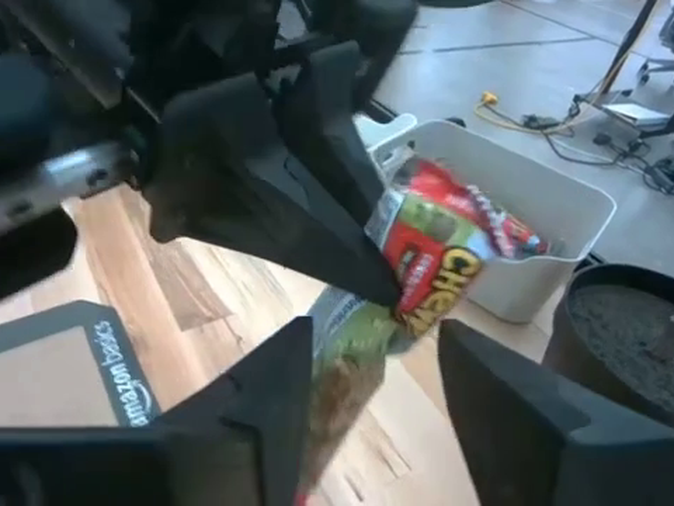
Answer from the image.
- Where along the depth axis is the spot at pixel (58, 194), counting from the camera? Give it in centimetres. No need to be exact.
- about 11 centimetres
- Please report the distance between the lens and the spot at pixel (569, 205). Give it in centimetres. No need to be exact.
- about 43 centimetres
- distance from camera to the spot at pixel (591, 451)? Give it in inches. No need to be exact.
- about 2 inches
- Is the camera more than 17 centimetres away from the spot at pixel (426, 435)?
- yep
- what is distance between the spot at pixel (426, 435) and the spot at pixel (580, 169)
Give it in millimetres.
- about 2768 millimetres
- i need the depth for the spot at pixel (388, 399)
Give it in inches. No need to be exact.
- about 12 inches
